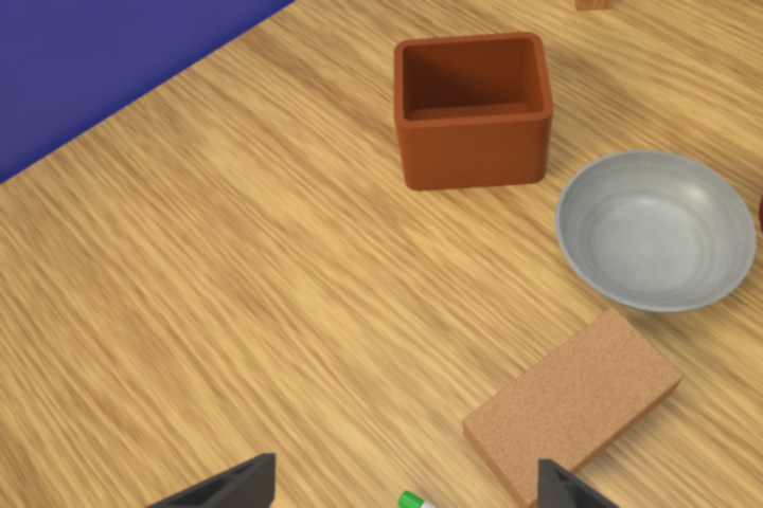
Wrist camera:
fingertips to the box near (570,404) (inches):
9
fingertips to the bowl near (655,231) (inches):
13
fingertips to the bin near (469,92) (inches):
15
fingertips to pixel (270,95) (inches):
18
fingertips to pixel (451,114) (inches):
15
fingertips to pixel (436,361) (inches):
10
